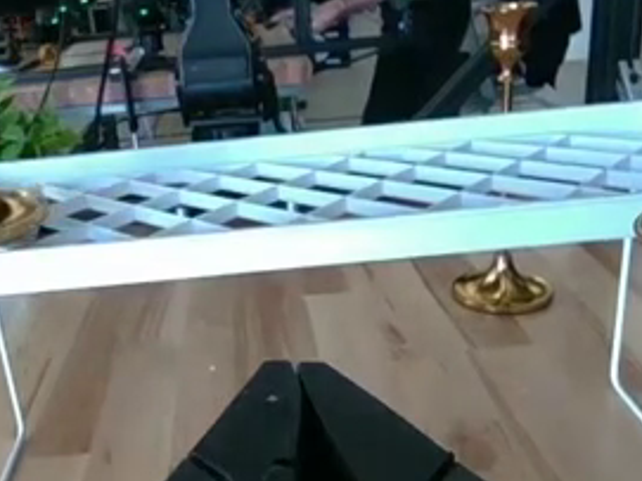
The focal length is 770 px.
Comparing the surface at [261, 223] with the surface at [474, 276], the nearer to the camera is the surface at [261, 223].
Relative to the camera, the surface at [602, 330] sits at a depth of 0.493 metres.
The distance from the camera to the surface at [202, 174] is 0.368 metres.
The surface at [529, 332] lies at a distance from the surface at [48, 150] of about 0.446 metres.
The distance from the camera to the surface at [529, 332] is 0.493 metres.
